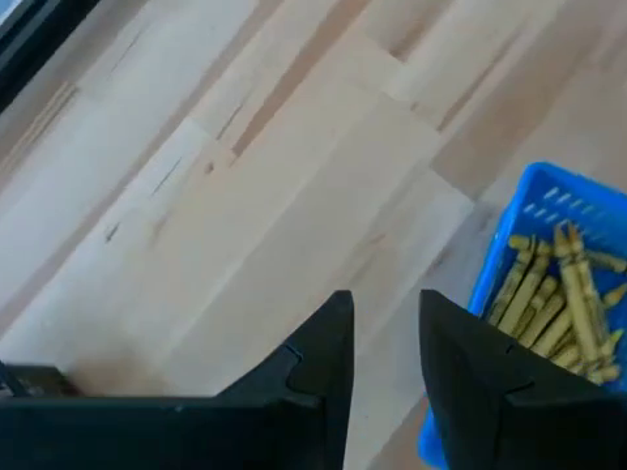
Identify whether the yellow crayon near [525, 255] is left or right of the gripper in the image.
Right.
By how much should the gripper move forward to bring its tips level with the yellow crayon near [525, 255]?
Approximately 13.1 cm.
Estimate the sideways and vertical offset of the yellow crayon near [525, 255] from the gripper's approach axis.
Right: 9.1 cm / down: 3.7 cm.
